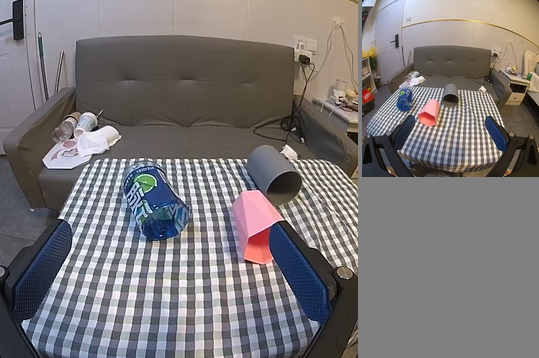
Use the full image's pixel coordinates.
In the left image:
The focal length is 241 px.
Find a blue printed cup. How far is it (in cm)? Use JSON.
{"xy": [154, 201], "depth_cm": 29.4}
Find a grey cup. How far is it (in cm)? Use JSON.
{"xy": [274, 176], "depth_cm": 35.1}
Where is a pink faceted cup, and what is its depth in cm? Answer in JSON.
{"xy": [254, 225], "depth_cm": 27.4}
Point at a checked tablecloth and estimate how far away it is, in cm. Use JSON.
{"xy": [179, 284], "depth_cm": 25.2}
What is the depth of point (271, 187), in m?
0.418
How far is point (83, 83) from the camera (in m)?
1.166
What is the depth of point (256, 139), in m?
1.075
